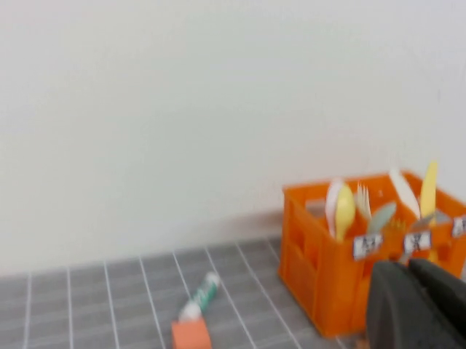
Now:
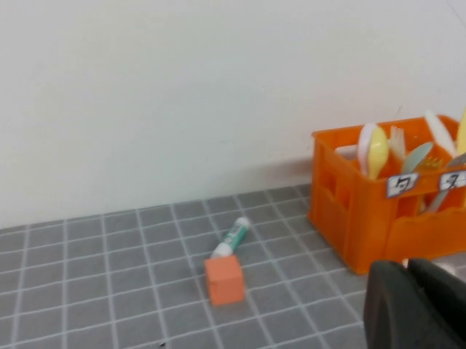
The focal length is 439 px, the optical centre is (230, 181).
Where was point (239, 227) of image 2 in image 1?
[209, 285]
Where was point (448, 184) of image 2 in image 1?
[412, 244]
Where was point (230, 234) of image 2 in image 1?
[200, 291]
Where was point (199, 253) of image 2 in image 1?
[167, 313]
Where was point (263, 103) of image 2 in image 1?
[235, 157]
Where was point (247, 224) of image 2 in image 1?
[217, 280]
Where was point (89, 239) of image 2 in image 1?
[53, 296]
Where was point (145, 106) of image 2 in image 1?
[116, 160]
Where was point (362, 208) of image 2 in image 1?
[330, 269]
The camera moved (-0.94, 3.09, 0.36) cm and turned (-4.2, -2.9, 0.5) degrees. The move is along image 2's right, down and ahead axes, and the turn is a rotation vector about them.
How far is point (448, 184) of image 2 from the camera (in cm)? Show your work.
Same point in image 1: (412, 244)
Lens distortion: small
With the camera's turn undone = (412, 244) rotated by (4.2, 2.9, -0.5) degrees = (438, 211)
Shift in y = 211 - 184 = 27 px
Pixels from centre = 211 - 181 = 30 px
Depth = (focal length * move down - pixels from centre * move ahead) / shift = (439 * 3.09 - 30 * 0.36) / 27 = (1356.51 - 10.8) / 27 = 1345.71 / 27 = 49.8 cm
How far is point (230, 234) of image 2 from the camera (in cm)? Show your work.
Same point in image 1: (200, 291)
Lens distortion: small
With the camera's turn undone = (200, 291) rotated by (4.2, 2.9, -0.5) degrees = (223, 257)
Shift in y = 257 - 234 = 23 px
Pixels from centre = 257 - 181 = 76 px
Depth = (focal length * move down - pixels from centre * move ahead) / shift = (439 * 3.09 - 76 * 0.36) / 23 = (1356.51 - 27.36) / 23 = 1329.15 / 23 = 57.8 cm
